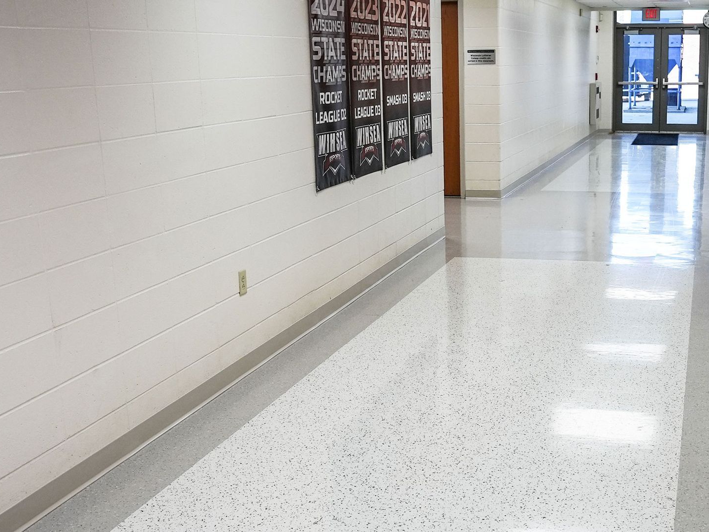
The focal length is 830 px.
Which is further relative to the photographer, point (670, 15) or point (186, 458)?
point (670, 15)

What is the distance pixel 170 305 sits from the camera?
3.72 m

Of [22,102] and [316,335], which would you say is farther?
[316,335]

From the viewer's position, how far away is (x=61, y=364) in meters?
3.08

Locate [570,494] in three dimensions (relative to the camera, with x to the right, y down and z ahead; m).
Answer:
(0.77, 0.81, 2.99)

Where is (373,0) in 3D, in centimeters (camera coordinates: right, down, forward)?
(13, -184, 579)

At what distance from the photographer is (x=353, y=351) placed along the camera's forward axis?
467 centimetres

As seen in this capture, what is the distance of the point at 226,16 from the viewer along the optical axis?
160 inches

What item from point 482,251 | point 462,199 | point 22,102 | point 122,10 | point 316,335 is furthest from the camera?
point 462,199

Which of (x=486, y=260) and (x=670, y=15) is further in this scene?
(x=670, y=15)

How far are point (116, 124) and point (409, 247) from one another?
373 centimetres

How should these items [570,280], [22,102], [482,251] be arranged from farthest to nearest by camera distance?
[482,251] → [570,280] → [22,102]

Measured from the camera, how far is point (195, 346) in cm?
394

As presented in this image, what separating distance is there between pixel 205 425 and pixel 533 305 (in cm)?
250

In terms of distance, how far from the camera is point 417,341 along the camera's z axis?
480 centimetres

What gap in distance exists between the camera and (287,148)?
15.5 feet

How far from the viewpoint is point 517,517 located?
285 cm

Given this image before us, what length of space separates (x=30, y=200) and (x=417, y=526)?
1.74 m

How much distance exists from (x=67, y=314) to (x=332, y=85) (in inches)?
104

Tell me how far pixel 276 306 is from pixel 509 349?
4.30ft

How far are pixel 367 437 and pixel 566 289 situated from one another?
2.66 metres

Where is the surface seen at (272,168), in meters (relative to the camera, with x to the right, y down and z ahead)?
(-0.45, -0.53, 4.56)

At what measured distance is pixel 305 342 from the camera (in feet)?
16.1
